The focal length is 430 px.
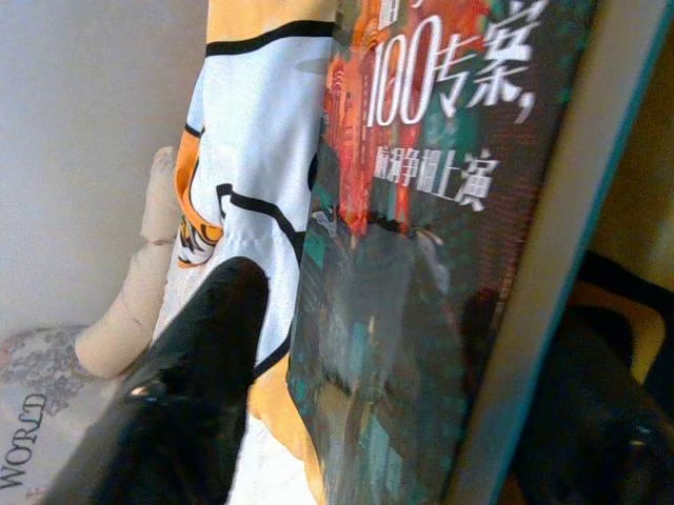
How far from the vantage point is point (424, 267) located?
8.3 centimetres

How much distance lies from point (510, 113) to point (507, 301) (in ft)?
0.09

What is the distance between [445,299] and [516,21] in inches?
1.76

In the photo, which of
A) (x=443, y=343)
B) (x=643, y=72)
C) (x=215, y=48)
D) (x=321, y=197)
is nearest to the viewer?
(x=643, y=72)

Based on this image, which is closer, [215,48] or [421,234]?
[421,234]

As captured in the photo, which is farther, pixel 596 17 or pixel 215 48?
pixel 215 48

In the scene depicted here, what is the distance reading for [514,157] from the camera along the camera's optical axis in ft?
0.20

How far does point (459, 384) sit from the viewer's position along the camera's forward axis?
2.76 inches

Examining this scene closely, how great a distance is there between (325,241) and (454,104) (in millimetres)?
93

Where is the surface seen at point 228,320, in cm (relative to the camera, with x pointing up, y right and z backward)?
(-1.2, -2.0, -7.7)

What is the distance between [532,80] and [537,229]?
21mm

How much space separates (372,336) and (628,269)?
5.9cm

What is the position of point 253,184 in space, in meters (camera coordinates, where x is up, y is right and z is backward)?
(0.032, -0.041, -0.208)

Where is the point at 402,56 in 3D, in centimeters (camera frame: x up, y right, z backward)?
(4.5, 1.5, -9.9)

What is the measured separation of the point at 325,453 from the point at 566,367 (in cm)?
10.6

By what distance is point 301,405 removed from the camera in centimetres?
18.1

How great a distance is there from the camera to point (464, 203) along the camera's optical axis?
7.1cm

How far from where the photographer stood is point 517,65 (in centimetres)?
6.1

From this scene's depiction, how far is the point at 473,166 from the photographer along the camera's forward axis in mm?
70

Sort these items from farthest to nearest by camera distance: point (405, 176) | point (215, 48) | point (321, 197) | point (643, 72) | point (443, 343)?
point (215, 48)
point (321, 197)
point (405, 176)
point (443, 343)
point (643, 72)

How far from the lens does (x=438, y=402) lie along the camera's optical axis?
0.07 metres

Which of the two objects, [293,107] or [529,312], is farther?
[293,107]

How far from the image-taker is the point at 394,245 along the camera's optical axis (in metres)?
0.10
